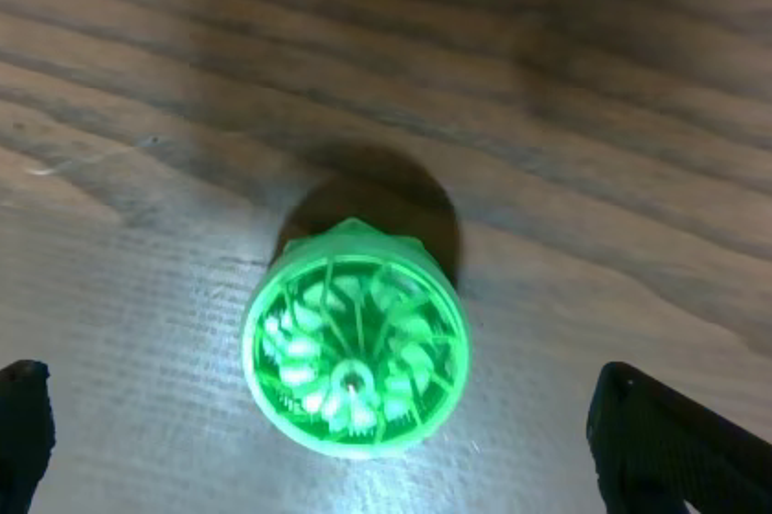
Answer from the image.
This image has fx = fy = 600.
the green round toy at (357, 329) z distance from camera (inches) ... 5.0
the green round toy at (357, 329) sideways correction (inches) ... 0.4 right
